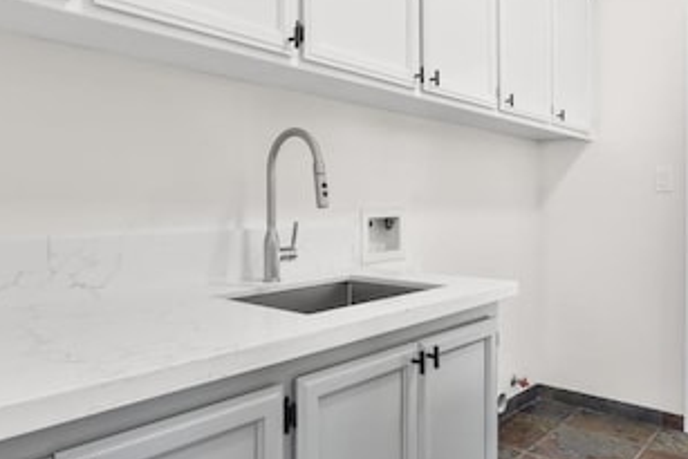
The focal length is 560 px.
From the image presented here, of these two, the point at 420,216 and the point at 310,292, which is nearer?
the point at 310,292

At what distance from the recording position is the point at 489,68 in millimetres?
2067

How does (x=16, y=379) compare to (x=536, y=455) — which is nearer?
(x=16, y=379)

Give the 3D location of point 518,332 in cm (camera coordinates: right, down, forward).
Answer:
(94, 54, 289)

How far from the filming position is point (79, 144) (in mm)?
1412

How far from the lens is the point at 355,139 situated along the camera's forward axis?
2.04 metres

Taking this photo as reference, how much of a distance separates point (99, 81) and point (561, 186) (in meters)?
2.39

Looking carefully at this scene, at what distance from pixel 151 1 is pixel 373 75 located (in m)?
0.66

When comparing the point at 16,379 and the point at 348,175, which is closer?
the point at 16,379

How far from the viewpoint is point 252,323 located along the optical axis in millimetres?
1127

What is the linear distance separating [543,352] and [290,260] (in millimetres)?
1908

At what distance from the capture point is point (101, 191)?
4.73ft

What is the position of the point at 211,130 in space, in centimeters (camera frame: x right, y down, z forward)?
(-36, -29, 164)

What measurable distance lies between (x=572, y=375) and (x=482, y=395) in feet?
5.70

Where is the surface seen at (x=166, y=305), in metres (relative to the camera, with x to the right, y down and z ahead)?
(-0.39, 0.17, 1.34)

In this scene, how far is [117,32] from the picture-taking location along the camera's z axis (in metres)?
1.23

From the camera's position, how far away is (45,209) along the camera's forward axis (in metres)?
1.35

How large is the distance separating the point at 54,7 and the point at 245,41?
1.28 ft

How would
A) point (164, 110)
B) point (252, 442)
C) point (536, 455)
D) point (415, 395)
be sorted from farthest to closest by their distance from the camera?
point (536, 455), point (164, 110), point (415, 395), point (252, 442)

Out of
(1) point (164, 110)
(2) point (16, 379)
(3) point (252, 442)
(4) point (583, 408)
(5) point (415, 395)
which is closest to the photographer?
(2) point (16, 379)

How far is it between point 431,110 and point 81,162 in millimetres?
1207

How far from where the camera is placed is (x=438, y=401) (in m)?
1.37

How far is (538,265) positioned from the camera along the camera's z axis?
120 inches
